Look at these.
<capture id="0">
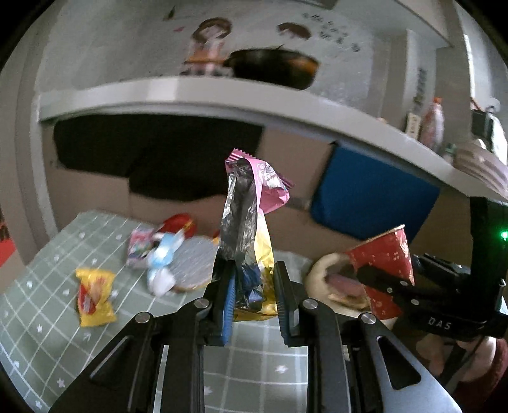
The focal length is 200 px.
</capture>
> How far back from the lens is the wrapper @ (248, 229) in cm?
The camera is separated from the wrapper @ (248, 229) by 10.4 cm.
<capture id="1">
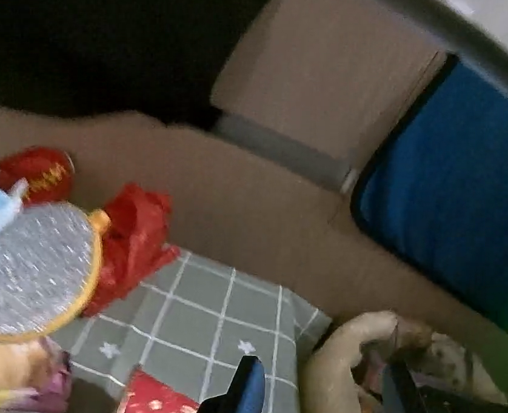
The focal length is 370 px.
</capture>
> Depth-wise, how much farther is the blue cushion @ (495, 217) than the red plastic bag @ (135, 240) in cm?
Along the depth axis, the blue cushion @ (495, 217) lies beyond the red plastic bag @ (135, 240) by 6.4 cm.
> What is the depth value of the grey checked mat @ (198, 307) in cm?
The camera sees the grey checked mat @ (198, 307) at a depth of 29.7 cm.
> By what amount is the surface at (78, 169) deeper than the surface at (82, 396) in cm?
The depth gap between the surface at (82, 396) and the farther surface at (78, 169) is 14.0 cm.
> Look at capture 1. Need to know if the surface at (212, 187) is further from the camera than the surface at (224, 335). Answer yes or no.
yes
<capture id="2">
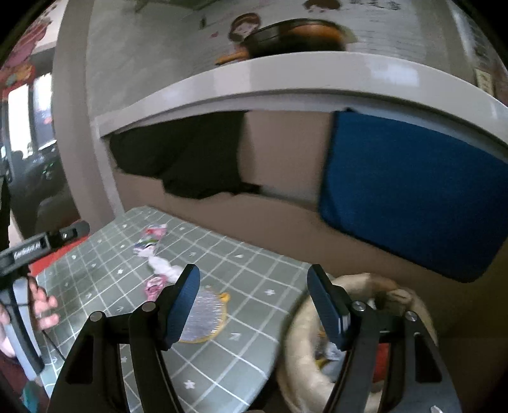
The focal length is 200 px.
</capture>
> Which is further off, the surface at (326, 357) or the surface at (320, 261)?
Depth comparison of the surface at (326, 357) and the surface at (320, 261): the farther is the surface at (320, 261).
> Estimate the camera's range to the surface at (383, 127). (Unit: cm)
Along the camera's viewing axis, the surface at (383, 127) is 18.3 cm out.
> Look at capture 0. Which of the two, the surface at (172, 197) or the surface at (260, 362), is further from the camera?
Of the surface at (172, 197) and the surface at (260, 362), the one sitting further away is the surface at (172, 197).
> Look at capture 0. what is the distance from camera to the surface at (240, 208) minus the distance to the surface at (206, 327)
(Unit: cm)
The camera's distance to the surface at (240, 208) is greater than its distance to the surface at (206, 327) by 4.2 cm.
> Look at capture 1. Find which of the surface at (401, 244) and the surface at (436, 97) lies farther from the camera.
Of the pair the surface at (401, 244) and the surface at (436, 97), the one farther out is the surface at (401, 244).
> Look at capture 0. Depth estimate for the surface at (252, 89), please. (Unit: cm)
The surface at (252, 89) lies at roughly 29.0 cm from the camera.
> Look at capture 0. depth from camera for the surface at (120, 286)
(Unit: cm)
The z-distance from the camera to the surface at (120, 286) is 26.0 cm.
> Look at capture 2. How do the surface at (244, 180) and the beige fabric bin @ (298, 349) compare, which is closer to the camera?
Of the two, the surface at (244, 180) and the beige fabric bin @ (298, 349), the one nearest the camera is the beige fabric bin @ (298, 349).
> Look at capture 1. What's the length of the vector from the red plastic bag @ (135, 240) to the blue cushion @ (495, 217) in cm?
The actual distance between the red plastic bag @ (135, 240) and the blue cushion @ (495, 217) is close to 31.0 cm.
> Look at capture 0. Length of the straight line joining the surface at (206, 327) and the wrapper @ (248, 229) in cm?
The real-world distance between the surface at (206, 327) and the wrapper @ (248, 229) is approximately 5.5 cm.
